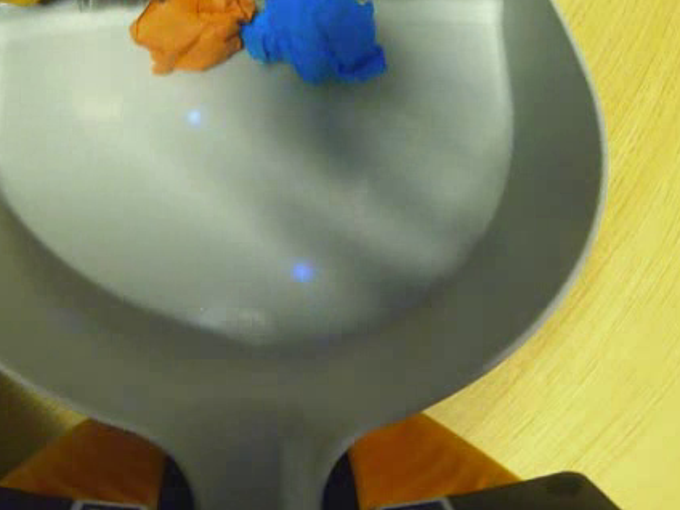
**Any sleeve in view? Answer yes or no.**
No.

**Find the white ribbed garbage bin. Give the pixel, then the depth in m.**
No white ribbed garbage bin in view.

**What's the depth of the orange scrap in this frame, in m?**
0.142m.

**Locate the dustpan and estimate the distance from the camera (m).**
(252, 207), 0.160m

